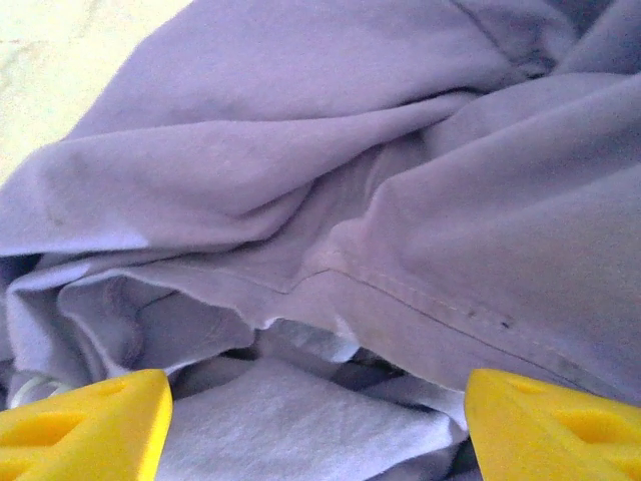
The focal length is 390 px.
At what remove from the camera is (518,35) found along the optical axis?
151 millimetres

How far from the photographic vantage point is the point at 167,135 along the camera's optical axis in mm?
122

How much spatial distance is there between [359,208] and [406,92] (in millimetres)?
45

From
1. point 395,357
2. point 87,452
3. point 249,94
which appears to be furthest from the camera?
point 249,94

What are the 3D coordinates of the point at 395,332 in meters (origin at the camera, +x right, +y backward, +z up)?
(0.024, -0.118, -0.027)

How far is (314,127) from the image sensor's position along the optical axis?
129mm

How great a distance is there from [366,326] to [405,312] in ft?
0.041

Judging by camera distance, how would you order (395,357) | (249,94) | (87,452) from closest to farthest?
(87,452), (395,357), (249,94)

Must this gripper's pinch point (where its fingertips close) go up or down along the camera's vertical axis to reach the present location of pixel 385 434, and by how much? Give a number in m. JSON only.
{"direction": "down", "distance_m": 0.027}

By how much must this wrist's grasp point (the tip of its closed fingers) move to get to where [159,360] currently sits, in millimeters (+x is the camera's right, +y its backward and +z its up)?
(-55, -44, -6)

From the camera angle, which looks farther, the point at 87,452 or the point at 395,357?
the point at 395,357

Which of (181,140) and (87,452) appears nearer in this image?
(87,452)

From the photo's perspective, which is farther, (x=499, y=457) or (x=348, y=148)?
(x=348, y=148)

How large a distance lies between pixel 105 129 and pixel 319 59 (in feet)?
0.268

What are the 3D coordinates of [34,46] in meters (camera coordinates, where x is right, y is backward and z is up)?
(-0.141, -0.195, 0.098)

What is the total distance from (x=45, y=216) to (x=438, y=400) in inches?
5.41

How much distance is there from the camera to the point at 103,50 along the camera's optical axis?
19.7 cm

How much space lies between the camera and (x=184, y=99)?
0.138 metres

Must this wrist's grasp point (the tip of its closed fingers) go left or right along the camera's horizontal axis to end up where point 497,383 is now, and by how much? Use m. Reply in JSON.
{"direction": "right", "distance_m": 0.037}

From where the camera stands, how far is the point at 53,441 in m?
0.072

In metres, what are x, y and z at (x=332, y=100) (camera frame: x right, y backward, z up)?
(0.006, -0.138, 0.050)

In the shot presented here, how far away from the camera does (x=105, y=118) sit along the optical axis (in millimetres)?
143

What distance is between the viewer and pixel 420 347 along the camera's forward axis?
11.5cm

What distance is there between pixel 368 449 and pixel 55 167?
0.130 m

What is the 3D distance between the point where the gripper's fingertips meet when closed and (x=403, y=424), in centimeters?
5.1

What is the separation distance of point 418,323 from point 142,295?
9.7 cm

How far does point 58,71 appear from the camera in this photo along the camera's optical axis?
195 mm
